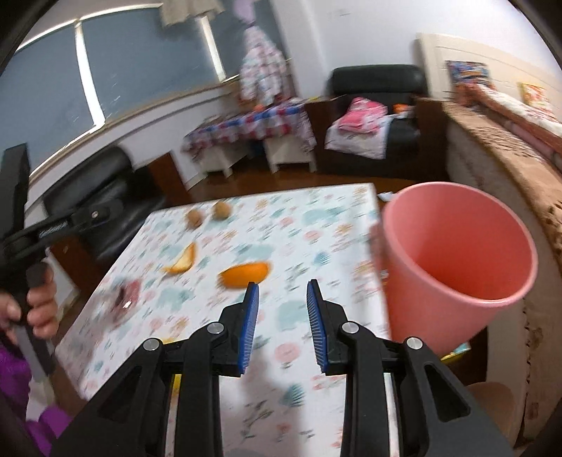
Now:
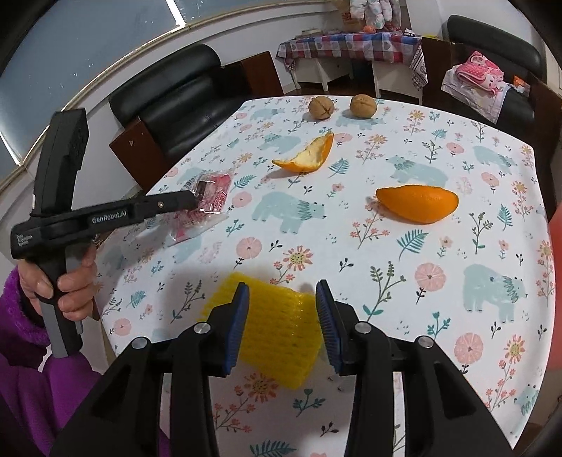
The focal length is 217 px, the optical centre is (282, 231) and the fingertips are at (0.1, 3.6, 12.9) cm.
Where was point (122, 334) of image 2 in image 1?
[93, 390]
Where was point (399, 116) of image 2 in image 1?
[248, 209]
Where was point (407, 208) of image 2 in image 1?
[237, 281]
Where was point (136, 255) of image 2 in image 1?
[92, 340]
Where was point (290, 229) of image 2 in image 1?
[176, 308]
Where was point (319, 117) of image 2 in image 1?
[195, 225]
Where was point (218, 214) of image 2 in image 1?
[136, 307]
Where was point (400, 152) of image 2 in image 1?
[244, 240]
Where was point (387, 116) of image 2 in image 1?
[240, 212]
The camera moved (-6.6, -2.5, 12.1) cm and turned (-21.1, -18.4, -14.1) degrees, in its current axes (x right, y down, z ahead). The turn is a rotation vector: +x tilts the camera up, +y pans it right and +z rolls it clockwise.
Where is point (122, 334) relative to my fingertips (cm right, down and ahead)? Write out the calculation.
Match in image 1: (93, 390)
Lens distortion: too large to triangulate
Depth ~ 15.4 cm
Right of the camera ~ -15.9 cm
Down from the camera ~ 10.2 cm
Offset = (right, down, depth) - fingertips = (-15.9, 10.2, 15.4) - (0.1, 3.6, 12.9) = (-16.0, 6.6, 2.5) cm
Between the fingers? no
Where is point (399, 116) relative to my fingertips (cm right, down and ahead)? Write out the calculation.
Match in image 1: (248, 209)
Lens distortion: too large to triangulate
Depth ~ 22.8 cm
Right of the camera ~ 15.6 cm
Down from the camera ~ -15.4 cm
Offset = (right, down, depth) - fingertips = (15.6, -15.4, 22.8) - (0.1, 3.6, 12.9) = (15.5, -19.0, 9.9) cm
Between the fingers? no
